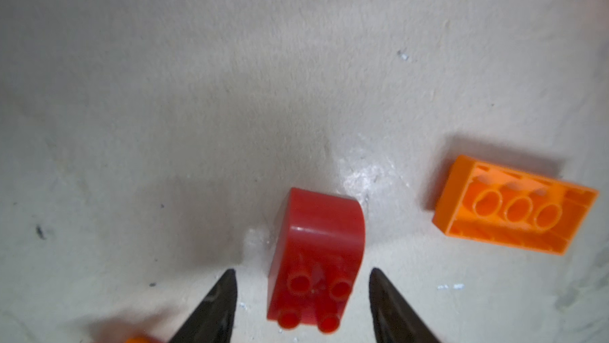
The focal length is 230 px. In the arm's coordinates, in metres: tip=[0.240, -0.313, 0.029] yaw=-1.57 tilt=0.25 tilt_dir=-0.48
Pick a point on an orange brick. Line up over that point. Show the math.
Orange brick: at (498, 205)
Spot straight below the gripper: (304, 277)
Gap right in the image ≈ 0.083 m
Gap up in the image ≈ 0.027 m
Image right, in the arm's axes = (cos(yaw), sin(yaw)) = (cos(-1.57), sin(-1.57)) = (0.001, -1.000)
Image up, in the arm's axes = (-sin(yaw), cos(yaw)) = (1.000, 0.001)
Move = gap right × image right + gap up × image up = 0.083 × (0.001, -1.000) + 0.027 × (1.000, 0.001) = (0.027, -0.083) m
Goal = tip + move = (0.240, -0.313) + (0.027, -0.083) = (0.267, -0.396) m
Length of the move = √(0.027² + (-0.083)²) = 0.087 m
Already lined up (within 0.02 m)? 0.087 ≥ 0.02, so no
